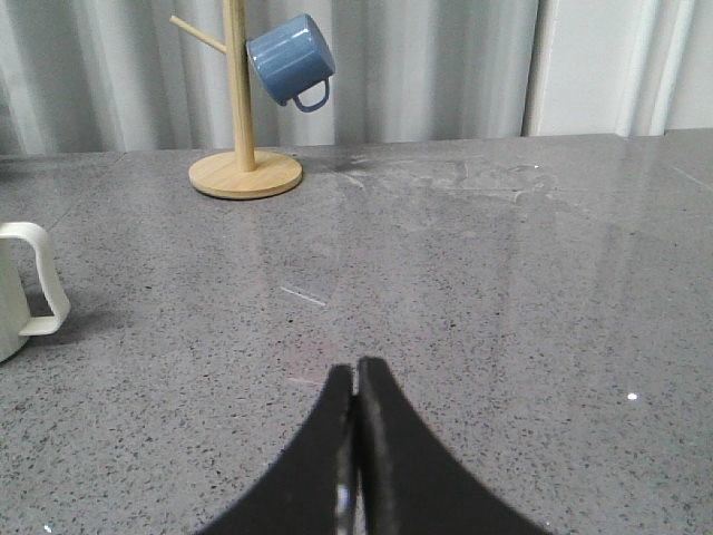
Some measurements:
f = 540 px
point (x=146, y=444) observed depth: 28.3 cm.
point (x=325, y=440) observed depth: 8.3 cm.
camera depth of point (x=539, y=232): 49.8 cm.
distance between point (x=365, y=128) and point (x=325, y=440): 72.5 cm.
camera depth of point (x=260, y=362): 33.9 cm.
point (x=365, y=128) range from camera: 77.7 cm.
